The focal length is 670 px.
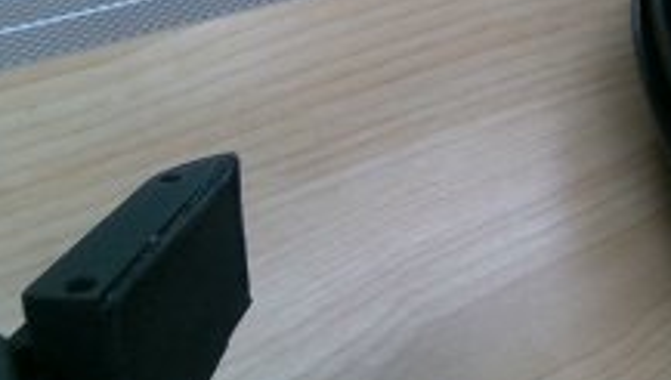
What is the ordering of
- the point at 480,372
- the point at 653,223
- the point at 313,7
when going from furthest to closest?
the point at 313,7 → the point at 653,223 → the point at 480,372

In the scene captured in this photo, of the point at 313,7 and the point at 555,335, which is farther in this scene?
the point at 313,7

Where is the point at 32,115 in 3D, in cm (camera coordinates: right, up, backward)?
(-7.1, 1.8, -17.4)

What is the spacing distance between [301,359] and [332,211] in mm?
36

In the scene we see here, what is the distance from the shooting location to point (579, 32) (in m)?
0.20

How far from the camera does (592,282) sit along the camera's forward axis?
15.7 centimetres

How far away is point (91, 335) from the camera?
6.8cm

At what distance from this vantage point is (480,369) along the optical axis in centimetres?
14.5

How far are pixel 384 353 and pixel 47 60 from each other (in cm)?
11.3

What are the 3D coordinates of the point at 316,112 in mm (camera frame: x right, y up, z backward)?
(-4, 20, -178)

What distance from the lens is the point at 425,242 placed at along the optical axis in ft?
0.53

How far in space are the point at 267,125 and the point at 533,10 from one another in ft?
0.30

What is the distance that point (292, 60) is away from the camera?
18.7 centimetres

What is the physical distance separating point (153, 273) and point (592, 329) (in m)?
0.11

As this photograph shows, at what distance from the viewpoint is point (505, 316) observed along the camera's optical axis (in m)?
0.15

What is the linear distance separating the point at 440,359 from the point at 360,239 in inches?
1.32

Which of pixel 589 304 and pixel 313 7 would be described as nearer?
pixel 589 304

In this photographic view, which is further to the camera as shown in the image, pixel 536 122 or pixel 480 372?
pixel 536 122

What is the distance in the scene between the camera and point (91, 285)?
7.1 centimetres

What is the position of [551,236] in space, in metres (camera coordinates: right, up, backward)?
(0.054, -0.012, -0.163)

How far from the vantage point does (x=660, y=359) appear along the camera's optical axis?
0.15 m

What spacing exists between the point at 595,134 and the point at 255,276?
0.10m

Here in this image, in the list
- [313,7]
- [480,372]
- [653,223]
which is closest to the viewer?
[480,372]
